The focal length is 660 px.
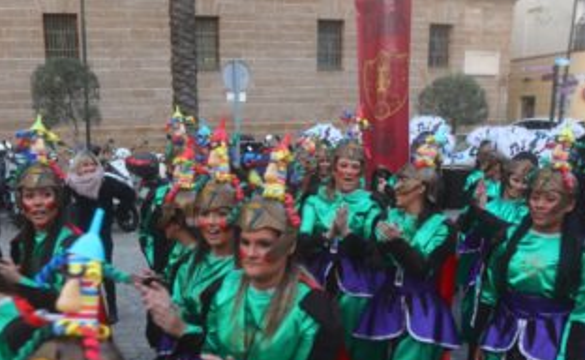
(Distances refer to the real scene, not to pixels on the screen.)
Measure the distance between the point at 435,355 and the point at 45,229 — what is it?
8.37ft

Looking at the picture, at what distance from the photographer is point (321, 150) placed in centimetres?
653

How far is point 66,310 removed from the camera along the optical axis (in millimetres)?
1641

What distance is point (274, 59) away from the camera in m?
21.8

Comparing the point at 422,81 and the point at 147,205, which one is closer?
the point at 147,205

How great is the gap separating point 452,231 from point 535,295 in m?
0.68

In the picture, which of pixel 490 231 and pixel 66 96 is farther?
pixel 66 96

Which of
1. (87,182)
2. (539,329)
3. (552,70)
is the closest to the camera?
(539,329)

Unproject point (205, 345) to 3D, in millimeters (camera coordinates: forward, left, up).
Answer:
(2735, 371, -707)

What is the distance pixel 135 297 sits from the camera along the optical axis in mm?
7708

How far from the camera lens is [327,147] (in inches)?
266

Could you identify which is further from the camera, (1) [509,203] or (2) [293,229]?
(1) [509,203]

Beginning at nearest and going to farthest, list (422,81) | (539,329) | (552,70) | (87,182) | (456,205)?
(539,329), (87,182), (456,205), (422,81), (552,70)

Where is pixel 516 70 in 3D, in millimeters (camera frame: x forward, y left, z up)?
(35228, -11160, 5374)

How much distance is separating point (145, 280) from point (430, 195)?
7.26 feet

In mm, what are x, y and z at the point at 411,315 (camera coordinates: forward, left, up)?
(4032, -719, -833)

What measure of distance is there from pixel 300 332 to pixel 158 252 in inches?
114

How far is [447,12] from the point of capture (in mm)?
24142

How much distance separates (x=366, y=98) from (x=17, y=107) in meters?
15.3

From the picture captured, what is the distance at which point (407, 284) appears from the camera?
414cm

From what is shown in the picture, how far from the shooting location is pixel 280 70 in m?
22.0

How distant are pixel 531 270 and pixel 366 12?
3.27 m

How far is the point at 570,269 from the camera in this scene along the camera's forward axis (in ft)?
11.6
